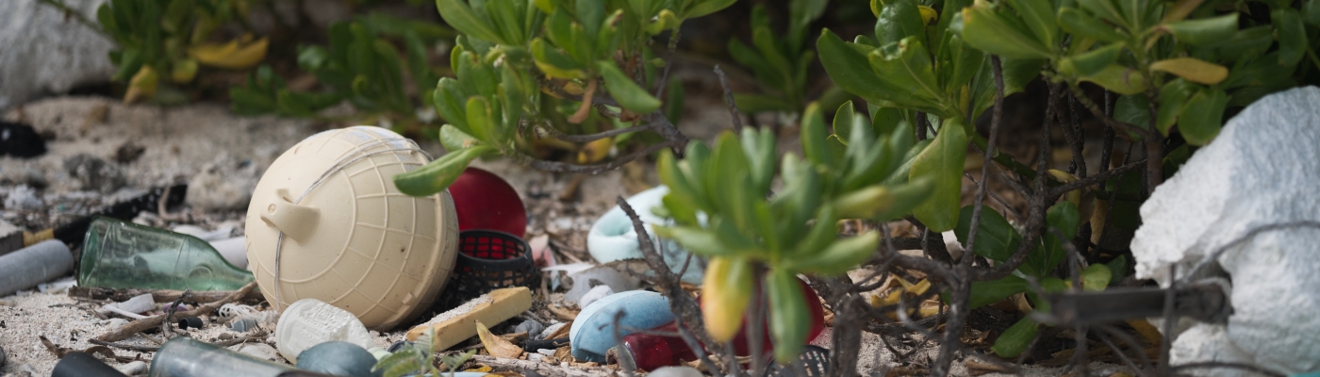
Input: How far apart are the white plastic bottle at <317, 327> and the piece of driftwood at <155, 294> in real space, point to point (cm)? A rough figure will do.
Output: 31 cm
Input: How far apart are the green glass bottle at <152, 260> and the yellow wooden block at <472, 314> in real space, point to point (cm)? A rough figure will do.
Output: 44 cm
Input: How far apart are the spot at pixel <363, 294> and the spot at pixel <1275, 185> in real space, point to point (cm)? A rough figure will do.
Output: 90 cm
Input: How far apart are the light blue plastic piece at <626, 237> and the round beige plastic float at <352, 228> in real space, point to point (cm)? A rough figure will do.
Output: 40 cm
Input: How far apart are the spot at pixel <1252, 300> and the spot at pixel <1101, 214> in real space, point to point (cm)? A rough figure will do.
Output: 30 cm
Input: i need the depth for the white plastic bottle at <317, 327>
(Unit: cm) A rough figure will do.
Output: 125 cm
